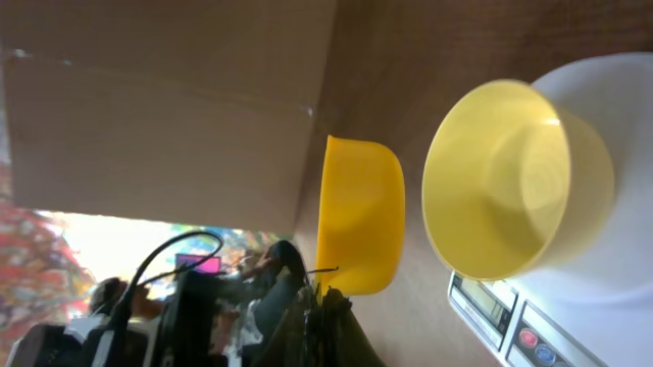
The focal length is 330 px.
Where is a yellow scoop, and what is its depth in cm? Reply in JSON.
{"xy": [517, 185], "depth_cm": 22.7}
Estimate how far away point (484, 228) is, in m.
0.241
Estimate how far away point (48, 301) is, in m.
2.376
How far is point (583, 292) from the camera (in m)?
0.184
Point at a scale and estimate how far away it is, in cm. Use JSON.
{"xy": [563, 316], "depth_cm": 20.4}
